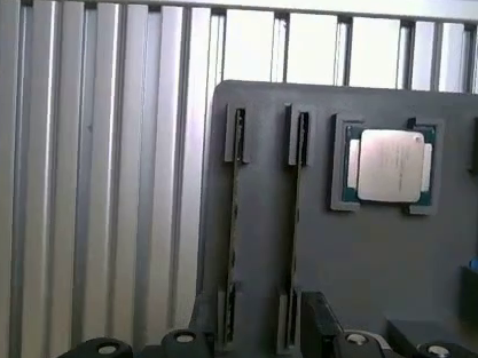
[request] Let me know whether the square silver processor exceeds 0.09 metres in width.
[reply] No
